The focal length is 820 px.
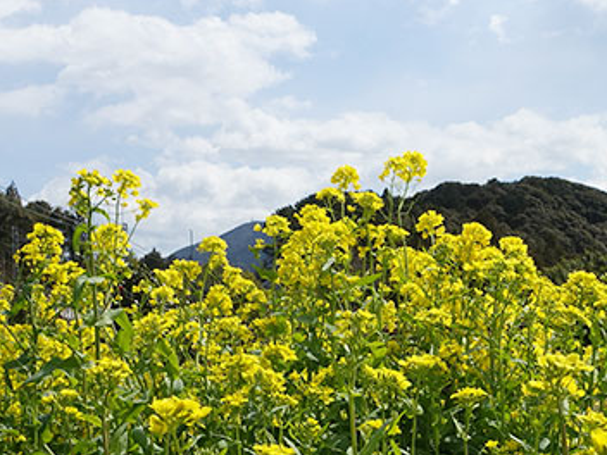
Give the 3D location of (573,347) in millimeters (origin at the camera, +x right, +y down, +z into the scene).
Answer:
(1025, 455, 3078)

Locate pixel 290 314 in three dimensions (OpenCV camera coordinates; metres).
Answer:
(-0.06, 0.41, 3.86)

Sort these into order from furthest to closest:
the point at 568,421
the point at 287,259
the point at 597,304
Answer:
1. the point at 287,259
2. the point at 597,304
3. the point at 568,421

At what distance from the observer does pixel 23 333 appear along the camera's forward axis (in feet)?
13.0

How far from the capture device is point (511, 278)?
3.22m

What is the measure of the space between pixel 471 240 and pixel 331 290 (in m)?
0.94

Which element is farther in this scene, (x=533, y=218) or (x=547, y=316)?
(x=533, y=218)

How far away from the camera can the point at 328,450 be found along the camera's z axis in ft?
10.3

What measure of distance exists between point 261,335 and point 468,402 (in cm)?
173

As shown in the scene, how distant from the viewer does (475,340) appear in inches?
141

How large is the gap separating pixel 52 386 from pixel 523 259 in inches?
79.8

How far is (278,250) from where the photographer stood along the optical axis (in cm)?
471

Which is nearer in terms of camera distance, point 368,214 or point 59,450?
point 59,450

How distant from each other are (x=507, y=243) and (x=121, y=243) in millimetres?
1683

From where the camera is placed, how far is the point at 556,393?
6.57ft

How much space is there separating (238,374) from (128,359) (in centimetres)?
54

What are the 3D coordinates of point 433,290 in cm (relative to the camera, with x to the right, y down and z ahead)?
(65, 31, 405)

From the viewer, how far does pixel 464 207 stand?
2575 centimetres

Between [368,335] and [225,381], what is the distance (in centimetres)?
67

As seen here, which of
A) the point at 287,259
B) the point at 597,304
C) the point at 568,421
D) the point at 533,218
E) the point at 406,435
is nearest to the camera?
the point at 568,421

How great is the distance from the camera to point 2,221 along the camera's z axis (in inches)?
2602

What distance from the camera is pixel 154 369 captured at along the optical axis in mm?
3280

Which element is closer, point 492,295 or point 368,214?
point 492,295
